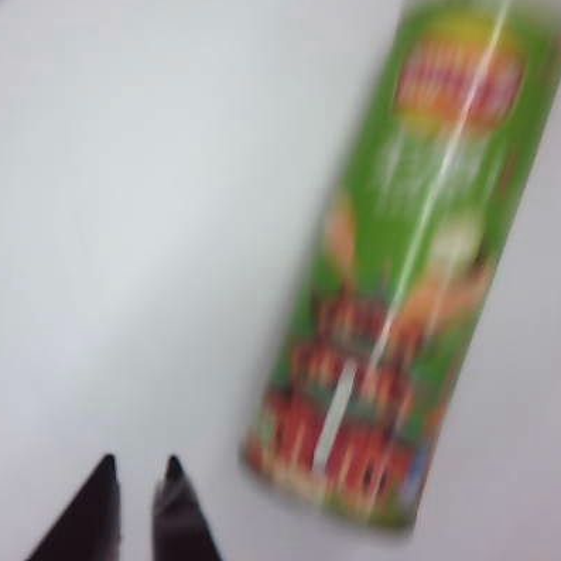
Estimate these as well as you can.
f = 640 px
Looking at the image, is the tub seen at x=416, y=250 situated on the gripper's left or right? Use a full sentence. With the gripper as reference, the tub seen at x=416, y=250 sits to the right.
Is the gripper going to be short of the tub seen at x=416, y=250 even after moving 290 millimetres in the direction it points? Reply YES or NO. NO.
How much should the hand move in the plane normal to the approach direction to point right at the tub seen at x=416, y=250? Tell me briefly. You'd move 85 millimetres to the right and 41 millimetres down.
